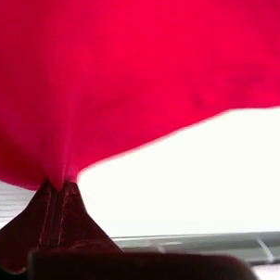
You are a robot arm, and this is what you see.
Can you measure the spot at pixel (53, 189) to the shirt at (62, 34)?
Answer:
2.1 inches
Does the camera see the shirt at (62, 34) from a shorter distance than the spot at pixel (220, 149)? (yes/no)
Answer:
Yes
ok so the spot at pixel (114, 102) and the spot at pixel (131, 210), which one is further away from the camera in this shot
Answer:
The spot at pixel (131, 210)
